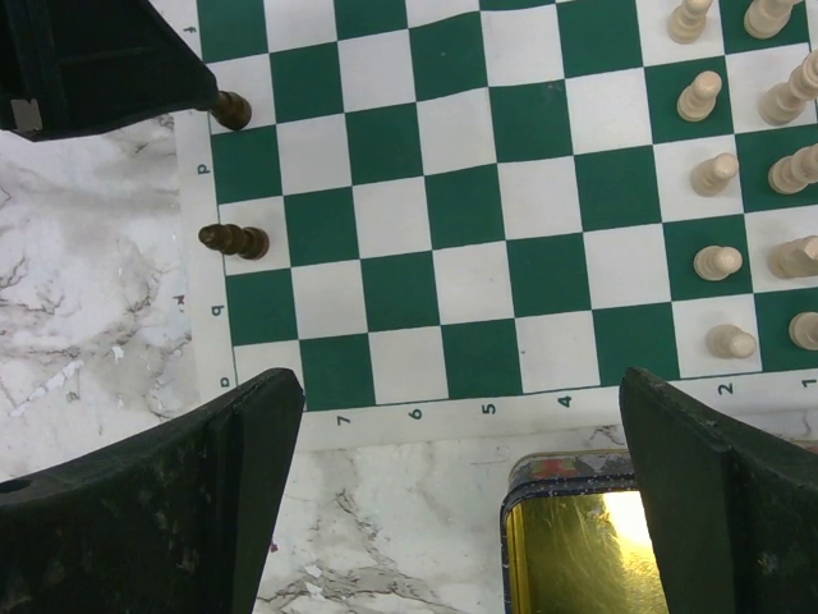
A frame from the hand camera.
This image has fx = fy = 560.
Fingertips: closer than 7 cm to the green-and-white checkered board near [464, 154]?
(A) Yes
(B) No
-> (B) No
